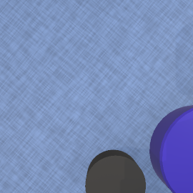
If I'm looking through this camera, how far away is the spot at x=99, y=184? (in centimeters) Roughly 13.3 cm
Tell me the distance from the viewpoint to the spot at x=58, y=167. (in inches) Roughly 6.1 in
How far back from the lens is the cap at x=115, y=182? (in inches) Roughly 5.2 in
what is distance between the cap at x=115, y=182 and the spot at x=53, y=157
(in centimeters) Roughly 5.0 cm
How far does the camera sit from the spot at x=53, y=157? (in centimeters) Roughly 15.7 cm
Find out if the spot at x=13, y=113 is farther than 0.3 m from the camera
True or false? False
